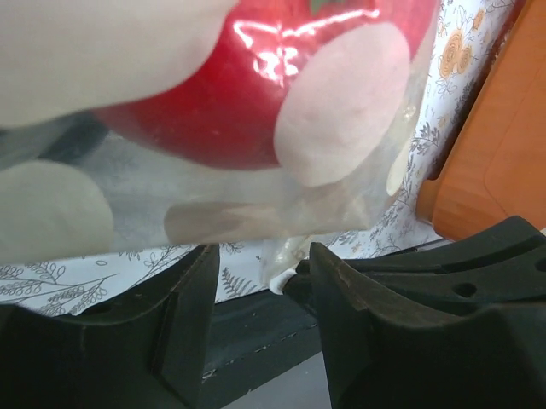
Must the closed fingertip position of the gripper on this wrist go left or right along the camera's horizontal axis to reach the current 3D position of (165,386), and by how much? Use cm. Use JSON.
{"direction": "left", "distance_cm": 2.1}

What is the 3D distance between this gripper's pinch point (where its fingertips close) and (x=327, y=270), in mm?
46

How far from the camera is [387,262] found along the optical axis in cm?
17.2

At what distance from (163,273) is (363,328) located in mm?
61

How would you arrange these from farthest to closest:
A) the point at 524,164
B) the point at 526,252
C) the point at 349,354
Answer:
1. the point at 524,164
2. the point at 526,252
3. the point at 349,354

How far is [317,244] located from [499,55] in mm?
400

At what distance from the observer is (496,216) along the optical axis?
14.12 inches

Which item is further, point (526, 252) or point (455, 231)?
point (455, 231)

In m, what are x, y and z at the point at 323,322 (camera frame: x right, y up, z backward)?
(0.020, -0.039, -0.114)

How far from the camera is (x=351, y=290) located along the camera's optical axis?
9.0 cm

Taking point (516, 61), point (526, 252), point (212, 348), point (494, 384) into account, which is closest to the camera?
point (494, 384)

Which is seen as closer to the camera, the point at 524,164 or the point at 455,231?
the point at 524,164

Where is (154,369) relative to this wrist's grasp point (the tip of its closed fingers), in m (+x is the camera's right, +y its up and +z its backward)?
(-0.021, -0.015, 0.082)

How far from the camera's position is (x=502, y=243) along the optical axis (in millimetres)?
162

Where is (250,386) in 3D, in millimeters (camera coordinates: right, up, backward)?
(-15, -172, -319)

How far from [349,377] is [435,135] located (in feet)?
1.238

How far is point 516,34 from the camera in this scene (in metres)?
0.376

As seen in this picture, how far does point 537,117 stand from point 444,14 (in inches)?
6.18

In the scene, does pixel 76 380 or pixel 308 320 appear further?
pixel 308 320

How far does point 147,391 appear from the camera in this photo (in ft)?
0.225

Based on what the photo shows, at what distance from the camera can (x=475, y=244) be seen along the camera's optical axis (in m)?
0.169

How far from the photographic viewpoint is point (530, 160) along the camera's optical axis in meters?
0.342

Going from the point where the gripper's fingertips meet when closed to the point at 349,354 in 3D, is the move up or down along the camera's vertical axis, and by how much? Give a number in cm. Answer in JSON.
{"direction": "down", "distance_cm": 1.8}

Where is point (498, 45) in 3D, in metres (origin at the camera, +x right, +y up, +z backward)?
(0.291, 0.203, -0.414)

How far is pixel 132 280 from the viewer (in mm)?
178

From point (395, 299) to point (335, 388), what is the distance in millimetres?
33

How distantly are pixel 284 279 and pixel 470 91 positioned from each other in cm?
38.7
